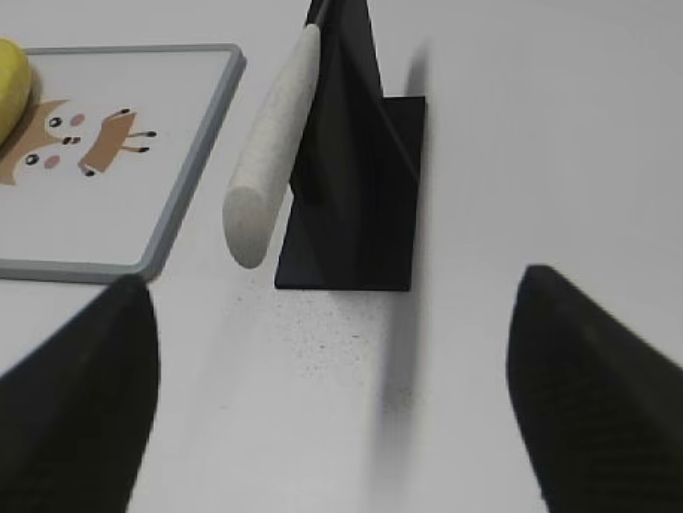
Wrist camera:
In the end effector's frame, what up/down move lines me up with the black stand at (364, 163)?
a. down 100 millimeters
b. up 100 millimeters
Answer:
a
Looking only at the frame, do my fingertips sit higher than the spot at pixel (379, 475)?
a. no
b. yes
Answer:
b
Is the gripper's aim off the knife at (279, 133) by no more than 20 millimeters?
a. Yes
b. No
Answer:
b
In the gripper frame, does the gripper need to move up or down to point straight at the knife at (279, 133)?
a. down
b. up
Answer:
a
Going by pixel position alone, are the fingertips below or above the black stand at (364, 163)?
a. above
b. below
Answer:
b
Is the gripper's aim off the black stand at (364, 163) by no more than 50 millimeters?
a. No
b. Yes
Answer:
a
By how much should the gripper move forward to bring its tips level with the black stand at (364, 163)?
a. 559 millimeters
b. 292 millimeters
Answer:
b
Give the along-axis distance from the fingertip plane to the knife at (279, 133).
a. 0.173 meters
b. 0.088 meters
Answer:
a
